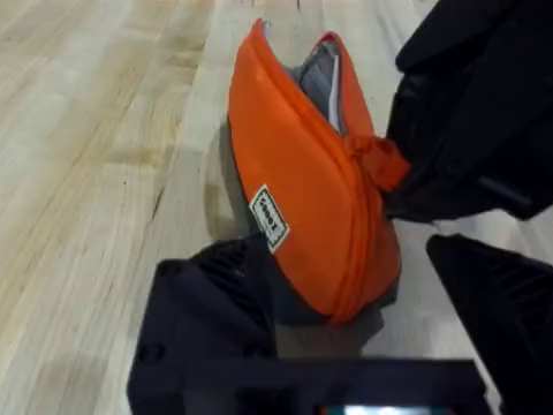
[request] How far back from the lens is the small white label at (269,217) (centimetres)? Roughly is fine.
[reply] 24 centimetres
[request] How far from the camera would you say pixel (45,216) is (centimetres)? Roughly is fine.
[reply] 26 centimetres
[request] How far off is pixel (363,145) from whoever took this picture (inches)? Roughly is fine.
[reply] 8 inches
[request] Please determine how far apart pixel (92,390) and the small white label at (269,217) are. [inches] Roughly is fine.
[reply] 5 inches
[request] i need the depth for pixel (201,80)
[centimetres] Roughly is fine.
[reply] 40 centimetres
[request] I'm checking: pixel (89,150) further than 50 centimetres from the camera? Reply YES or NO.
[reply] NO
